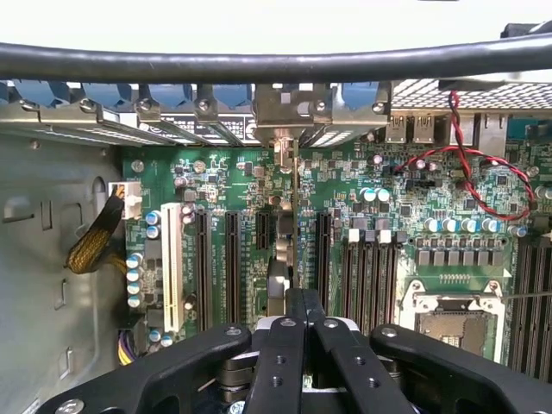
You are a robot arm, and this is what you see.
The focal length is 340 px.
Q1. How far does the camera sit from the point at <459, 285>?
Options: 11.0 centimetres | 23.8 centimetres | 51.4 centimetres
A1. 23.8 centimetres

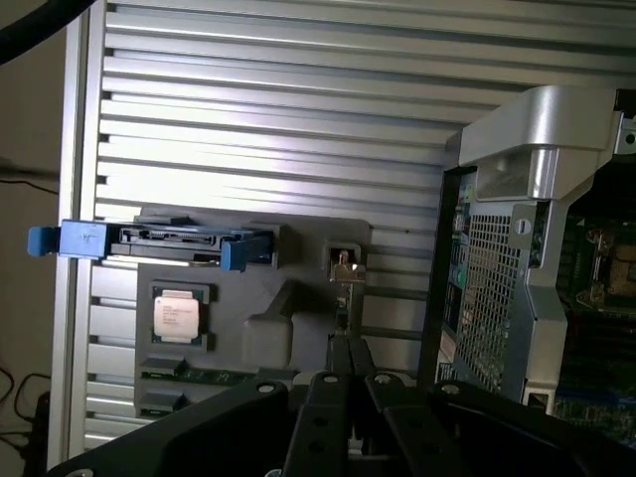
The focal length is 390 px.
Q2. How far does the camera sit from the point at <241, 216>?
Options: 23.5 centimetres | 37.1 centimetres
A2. 37.1 centimetres

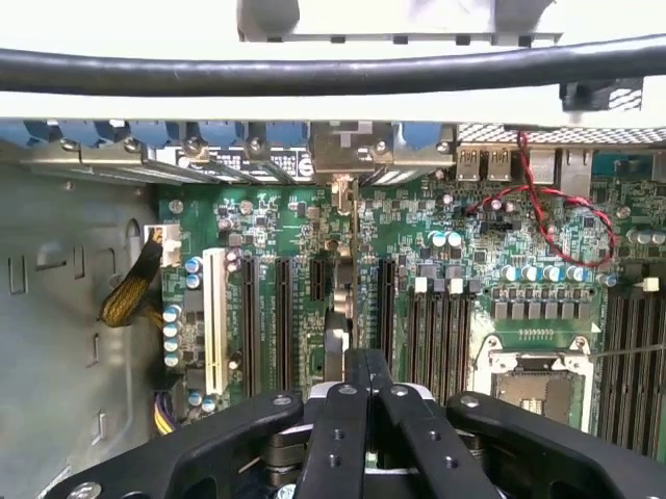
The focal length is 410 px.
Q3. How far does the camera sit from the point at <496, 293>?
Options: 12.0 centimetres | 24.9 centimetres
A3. 24.9 centimetres

